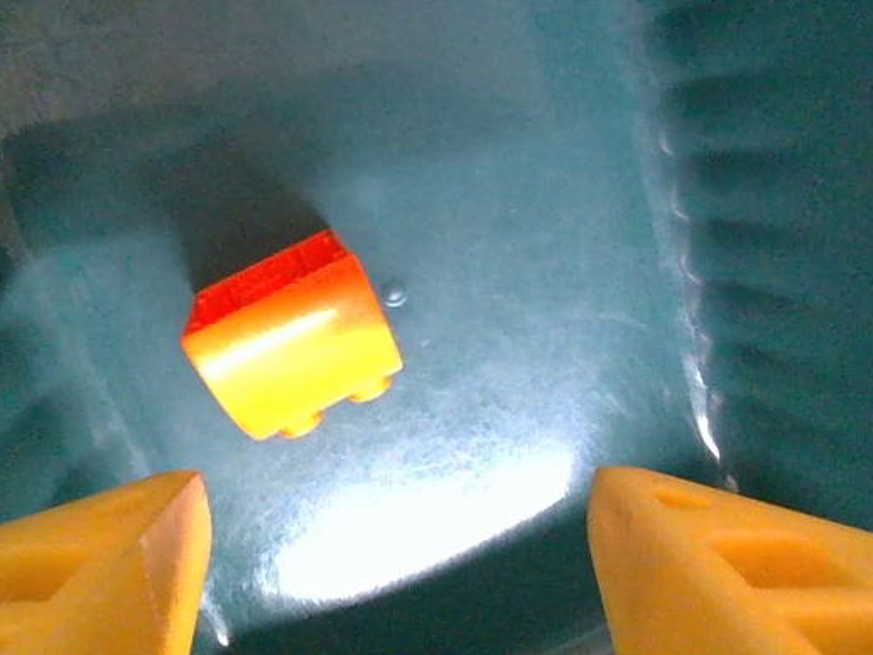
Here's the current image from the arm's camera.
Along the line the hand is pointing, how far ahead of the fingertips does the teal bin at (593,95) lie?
74 millimetres
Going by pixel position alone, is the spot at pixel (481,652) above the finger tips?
no
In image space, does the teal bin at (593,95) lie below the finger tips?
no
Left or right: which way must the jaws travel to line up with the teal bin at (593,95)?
right
